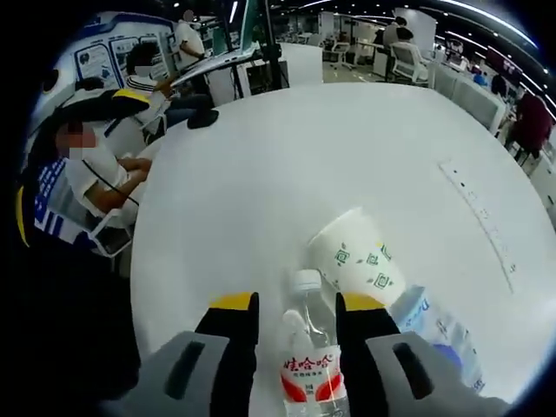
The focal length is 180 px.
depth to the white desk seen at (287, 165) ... 0.291 m
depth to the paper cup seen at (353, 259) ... 0.132 m
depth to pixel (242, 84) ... 1.367 m
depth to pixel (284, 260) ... 0.207 m
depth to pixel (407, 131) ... 0.338 m
